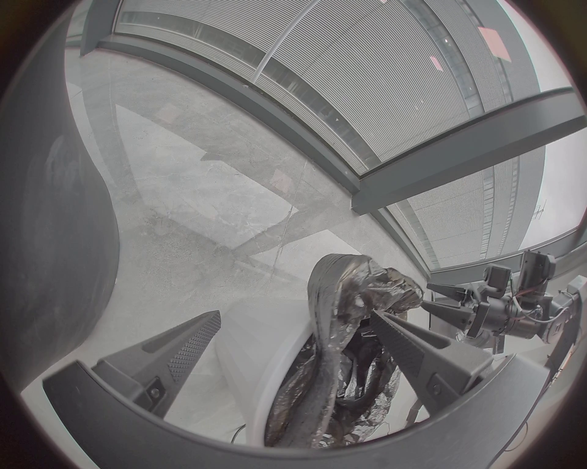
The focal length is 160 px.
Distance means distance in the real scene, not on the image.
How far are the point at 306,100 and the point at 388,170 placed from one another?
0.396m

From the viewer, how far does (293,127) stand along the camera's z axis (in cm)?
47.6

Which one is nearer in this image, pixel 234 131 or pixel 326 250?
pixel 234 131

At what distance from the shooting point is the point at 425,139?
0.428 m

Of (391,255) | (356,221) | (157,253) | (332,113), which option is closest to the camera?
(157,253)

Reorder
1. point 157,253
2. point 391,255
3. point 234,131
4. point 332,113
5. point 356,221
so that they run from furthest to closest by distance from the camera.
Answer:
point 391,255 > point 356,221 > point 332,113 > point 234,131 > point 157,253

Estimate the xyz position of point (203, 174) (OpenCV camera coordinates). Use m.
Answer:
(-0.197, -0.132, 0.309)

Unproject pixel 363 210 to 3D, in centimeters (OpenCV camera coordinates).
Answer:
(29.1, -10.2, 62.4)

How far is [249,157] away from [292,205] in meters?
0.177

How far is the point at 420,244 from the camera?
93.5 cm

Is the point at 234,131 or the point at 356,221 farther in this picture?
the point at 356,221

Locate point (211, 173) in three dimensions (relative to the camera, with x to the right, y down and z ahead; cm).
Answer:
(-18.5, -13.7, 31.9)

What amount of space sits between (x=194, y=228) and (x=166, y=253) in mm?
70

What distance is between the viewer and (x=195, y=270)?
26.3 centimetres

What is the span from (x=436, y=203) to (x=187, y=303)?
1.050 metres

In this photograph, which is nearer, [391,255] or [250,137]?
[250,137]

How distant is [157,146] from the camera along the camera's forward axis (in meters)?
0.249

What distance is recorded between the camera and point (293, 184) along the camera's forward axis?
472 mm

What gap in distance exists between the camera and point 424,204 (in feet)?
2.230

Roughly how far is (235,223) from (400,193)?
53.0 centimetres

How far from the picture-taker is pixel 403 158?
0.495 meters

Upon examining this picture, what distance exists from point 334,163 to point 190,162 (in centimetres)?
49.0

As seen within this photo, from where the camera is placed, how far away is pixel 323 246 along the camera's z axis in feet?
1.602
